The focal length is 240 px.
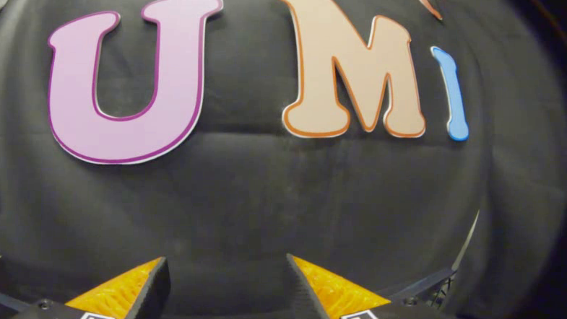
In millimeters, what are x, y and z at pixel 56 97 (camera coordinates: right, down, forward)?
(-283, -103, 190)

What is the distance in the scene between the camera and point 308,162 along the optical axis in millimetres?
299

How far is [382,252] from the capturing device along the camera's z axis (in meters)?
0.349

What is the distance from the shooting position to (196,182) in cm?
25.6

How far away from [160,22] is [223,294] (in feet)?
1.409

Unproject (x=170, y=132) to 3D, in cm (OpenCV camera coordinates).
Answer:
(-12.5, -3.7, 24.3)

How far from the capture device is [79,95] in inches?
7.97

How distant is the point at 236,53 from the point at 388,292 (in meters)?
0.521

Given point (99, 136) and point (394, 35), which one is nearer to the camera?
point (99, 136)

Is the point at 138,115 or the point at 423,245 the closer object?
the point at 138,115

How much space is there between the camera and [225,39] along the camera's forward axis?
25.8cm

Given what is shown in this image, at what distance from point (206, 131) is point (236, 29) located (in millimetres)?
162

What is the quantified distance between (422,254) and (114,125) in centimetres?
58.1

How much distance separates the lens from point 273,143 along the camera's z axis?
0.283 m

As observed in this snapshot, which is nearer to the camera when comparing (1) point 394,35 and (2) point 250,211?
(2) point 250,211

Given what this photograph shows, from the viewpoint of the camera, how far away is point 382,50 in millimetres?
342

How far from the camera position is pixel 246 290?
0.907ft

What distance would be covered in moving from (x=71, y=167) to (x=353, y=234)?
402 mm

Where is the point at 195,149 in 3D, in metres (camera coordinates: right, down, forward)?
(-0.099, -0.013, 0.254)

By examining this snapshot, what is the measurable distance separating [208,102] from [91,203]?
0.673 feet

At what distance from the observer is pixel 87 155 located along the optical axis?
21.1 centimetres
